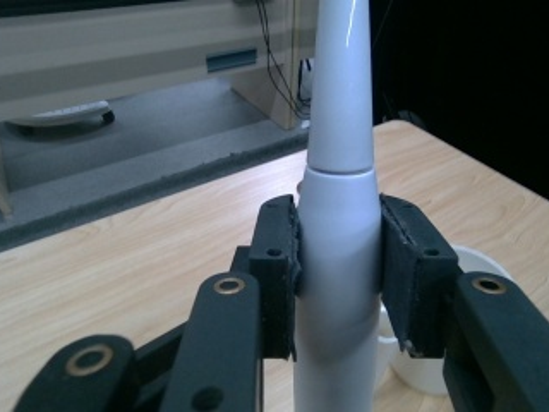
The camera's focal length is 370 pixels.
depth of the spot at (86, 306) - 35 cm
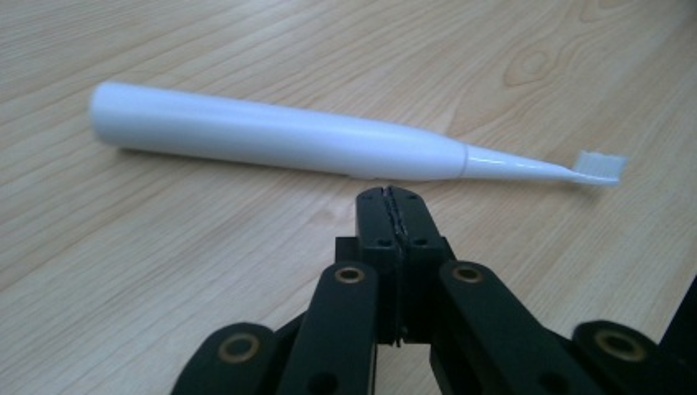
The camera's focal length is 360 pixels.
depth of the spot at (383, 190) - 11 cm
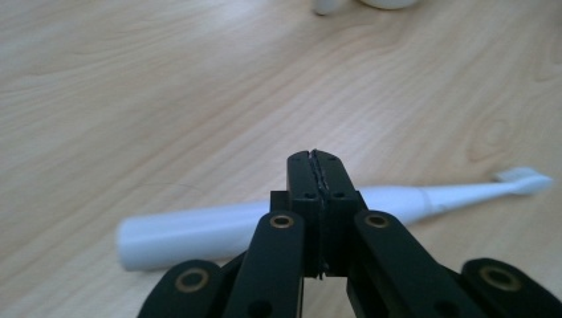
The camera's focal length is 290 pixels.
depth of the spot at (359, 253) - 7 cm
